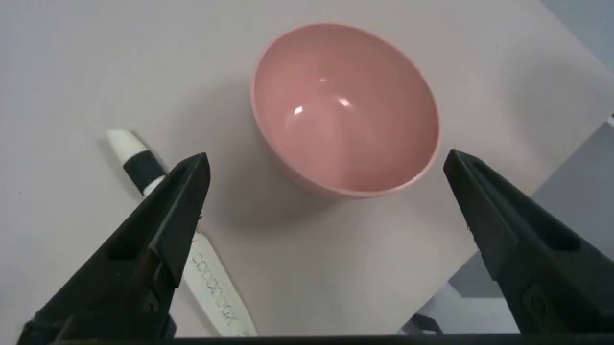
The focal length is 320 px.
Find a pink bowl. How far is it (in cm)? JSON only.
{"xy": [343, 106], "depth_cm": 31.5}
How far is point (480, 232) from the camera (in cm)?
10.3
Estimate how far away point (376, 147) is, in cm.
29.6
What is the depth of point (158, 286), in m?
0.08
